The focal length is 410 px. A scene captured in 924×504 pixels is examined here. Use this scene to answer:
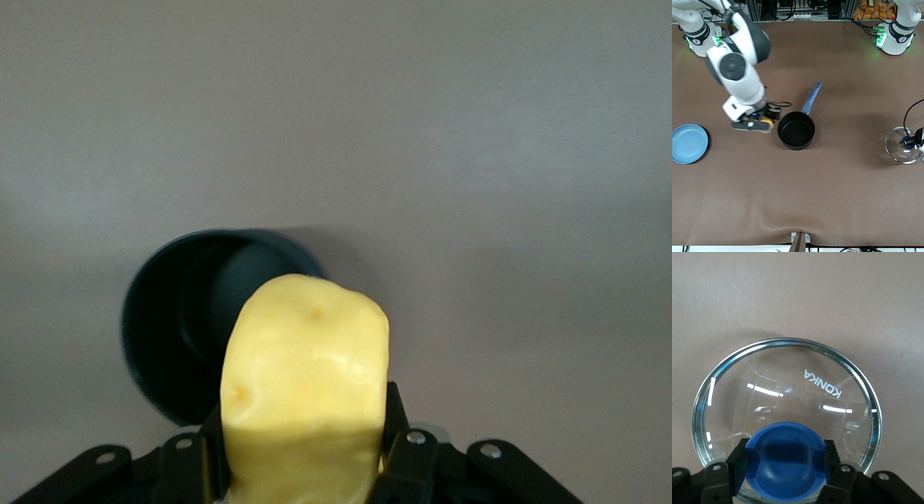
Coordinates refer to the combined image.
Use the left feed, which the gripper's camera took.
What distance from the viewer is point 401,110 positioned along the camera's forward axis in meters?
0.361

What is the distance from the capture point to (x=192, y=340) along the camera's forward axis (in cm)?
39.4

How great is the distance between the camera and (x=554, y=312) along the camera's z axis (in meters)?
0.373

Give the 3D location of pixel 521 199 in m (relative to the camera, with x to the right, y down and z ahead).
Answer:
(0.164, -0.048, 0.362)

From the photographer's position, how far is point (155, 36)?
1.210ft

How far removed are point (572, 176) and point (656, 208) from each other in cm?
7.8

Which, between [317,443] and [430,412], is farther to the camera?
[430,412]

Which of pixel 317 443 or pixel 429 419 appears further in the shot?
pixel 429 419

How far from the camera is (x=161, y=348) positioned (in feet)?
1.173

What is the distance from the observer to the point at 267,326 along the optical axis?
127mm

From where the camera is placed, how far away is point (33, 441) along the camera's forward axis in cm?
43.6

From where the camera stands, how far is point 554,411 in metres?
0.385

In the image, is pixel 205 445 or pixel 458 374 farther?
pixel 458 374

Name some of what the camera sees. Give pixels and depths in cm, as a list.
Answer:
- open pan (194,327): 39.7 cm
- potato (304,395): 12.0 cm

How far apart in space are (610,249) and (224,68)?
1.262 ft

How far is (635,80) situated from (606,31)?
0.049 meters

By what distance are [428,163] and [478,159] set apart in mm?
44

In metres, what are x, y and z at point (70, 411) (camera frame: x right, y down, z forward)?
(-0.284, 0.167, 0.427)
